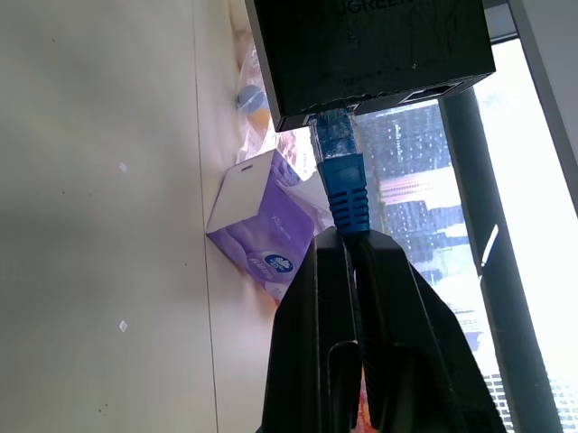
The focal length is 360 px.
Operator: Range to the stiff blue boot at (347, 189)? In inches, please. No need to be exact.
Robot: 4 in
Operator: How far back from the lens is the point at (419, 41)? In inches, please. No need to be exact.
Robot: 3 in
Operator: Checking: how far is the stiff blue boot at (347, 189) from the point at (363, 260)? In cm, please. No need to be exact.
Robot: 2 cm
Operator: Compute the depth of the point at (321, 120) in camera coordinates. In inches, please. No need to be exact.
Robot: 3 in
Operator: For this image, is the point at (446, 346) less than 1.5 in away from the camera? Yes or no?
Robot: No
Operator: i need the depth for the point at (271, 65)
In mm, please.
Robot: 80 mm
